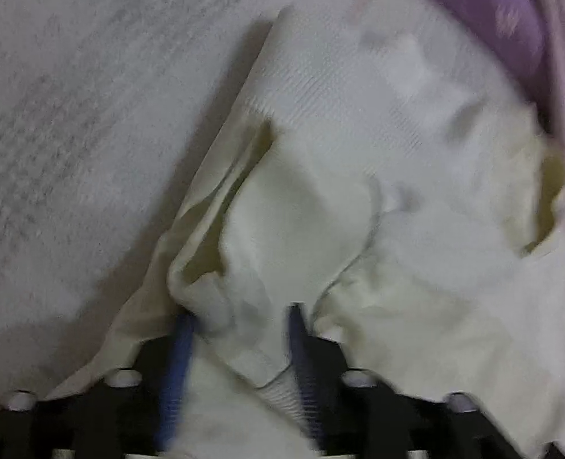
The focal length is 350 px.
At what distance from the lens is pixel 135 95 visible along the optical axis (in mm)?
164

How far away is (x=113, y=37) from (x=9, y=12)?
7.8 centimetres

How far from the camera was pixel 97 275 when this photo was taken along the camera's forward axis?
0.470 ft

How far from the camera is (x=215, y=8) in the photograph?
19.7 cm

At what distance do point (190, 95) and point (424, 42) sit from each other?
0.244m

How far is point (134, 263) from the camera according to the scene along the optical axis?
0.151 metres

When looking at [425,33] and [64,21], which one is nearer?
[64,21]

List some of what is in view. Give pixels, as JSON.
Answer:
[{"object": "bunched sleeve cuff", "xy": [240, 314]}, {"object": "cream-white garment", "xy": [398, 177]}]

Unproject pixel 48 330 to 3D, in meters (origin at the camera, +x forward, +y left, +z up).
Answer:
(0.129, 0.105, -0.047)

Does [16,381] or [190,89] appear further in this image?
[190,89]

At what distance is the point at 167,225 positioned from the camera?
0.526 ft

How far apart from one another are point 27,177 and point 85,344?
8.5 cm

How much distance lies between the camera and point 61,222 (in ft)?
0.459

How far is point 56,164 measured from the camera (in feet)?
0.466

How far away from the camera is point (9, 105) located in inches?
5.24

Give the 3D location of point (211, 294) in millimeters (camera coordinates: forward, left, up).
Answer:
(108, 22, -20)

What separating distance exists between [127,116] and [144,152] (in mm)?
22

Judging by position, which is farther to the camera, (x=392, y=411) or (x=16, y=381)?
(x=16, y=381)
